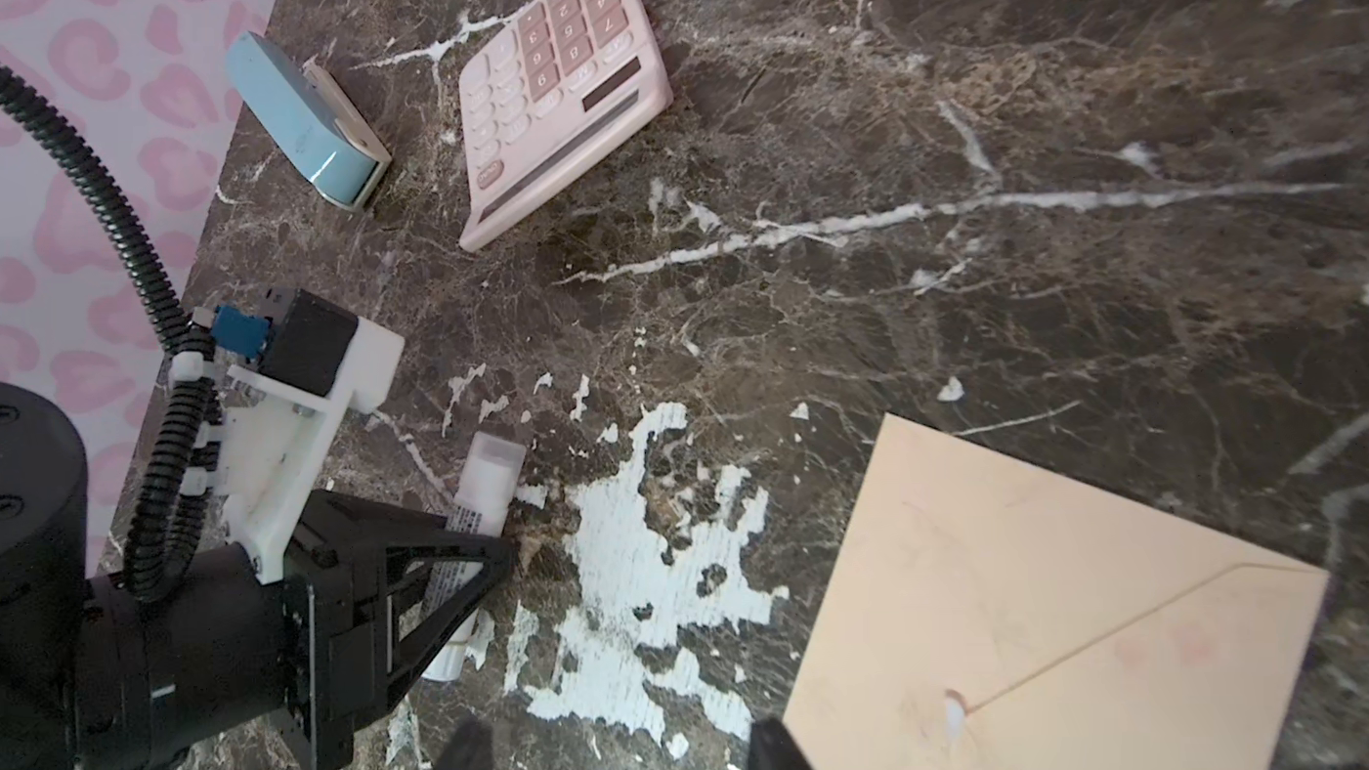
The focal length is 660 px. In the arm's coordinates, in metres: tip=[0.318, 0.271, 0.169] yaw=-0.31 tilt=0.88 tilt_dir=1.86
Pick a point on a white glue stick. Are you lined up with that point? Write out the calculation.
White glue stick: pixel (492, 466)
Spot straight below the gripper: (870, 573)
Offset right in the picture ~ -0.156 m
Offset up in the picture ~ 0.035 m
Picture right, in the arm's axes = (cos(yaw), sin(yaw)) = (cos(-0.31), sin(-0.31)) = (0.952, -0.305)
Picture up, in the arm's axes = (-sin(yaw), cos(yaw)) = (0.305, 0.952)
Move = offset right * picture right + offset up * picture up = -0.156 * (0.952, -0.305) + 0.035 * (0.305, 0.952) = (-0.138, 0.081) m
New position = tip + move = (0.318, 0.271) + (-0.138, 0.081) = (0.180, 0.352) m
Distance to move = sqrt((-0.138)**2 + 0.081**2) = 0.160 m
Lined up (within 0.02 m)? 0.160 >= 0.02, so no
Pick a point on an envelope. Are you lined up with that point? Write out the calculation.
Envelope: pixel (1033, 719)
Spot straight below the gripper: (870, 573)
Offset right in the picture ~ 0.044 m
Offset up in the picture ~ -0.035 m
Picture right, in the arm's axes = (cos(yaw), sin(yaw)) = (cos(-0.31), sin(-0.31)) = (0.952, -0.305)
Picture up, in the arm's axes = (-sin(yaw), cos(yaw)) = (0.305, 0.952)
Move = offset right * picture right + offset up * picture up = 0.044 * (0.952, -0.305) + (-0.035) * (0.305, 0.952) = (0.031, -0.047) m
New position = tip + move = (0.318, 0.271) + (0.031, -0.047) = (0.349, 0.224) m
Distance to move = sqrt(0.031**2 + (-0.047)**2) = 0.056 m
Lined up (within 0.02 m)? 0.056 >= 0.02, so no
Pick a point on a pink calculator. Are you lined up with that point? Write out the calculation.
Pink calculator: pixel (564, 84)
Spot straight below the gripper: (870, 573)
Offset right in the picture ~ -0.126 m
Offset up in the picture ~ 0.211 m
Picture right, in the arm's axes = (cos(yaw), sin(yaw)) = (cos(-0.31), sin(-0.31)) = (0.952, -0.305)
Picture up, in the arm's axes = (-sin(yaw), cos(yaw)) = (0.305, 0.952)
Move = offset right * picture right + offset up * picture up = -0.126 * (0.952, -0.305) + 0.211 * (0.305, 0.952) = (-0.056, 0.239) m
New position = tip + move = (0.318, 0.271) + (-0.056, 0.239) = (0.262, 0.510) m
Distance to move = sqrt((-0.056)**2 + 0.239**2) = 0.245 m
Lined up (within 0.02 m)? 0.245 >= 0.02, so no
